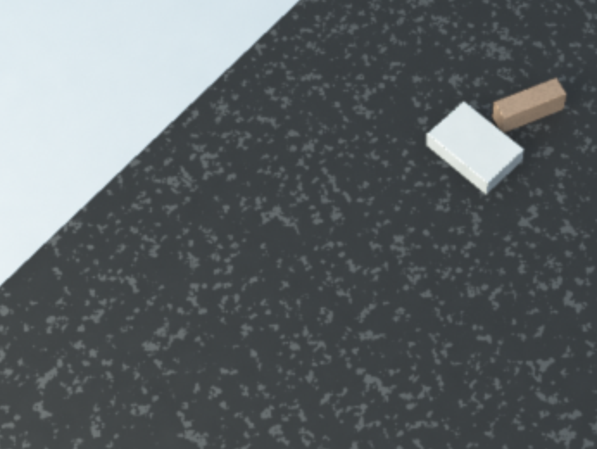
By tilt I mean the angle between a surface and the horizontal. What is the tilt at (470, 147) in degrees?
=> 0
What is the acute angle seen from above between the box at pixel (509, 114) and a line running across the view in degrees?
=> 22
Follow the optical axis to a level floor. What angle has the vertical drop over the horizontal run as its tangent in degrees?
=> 62
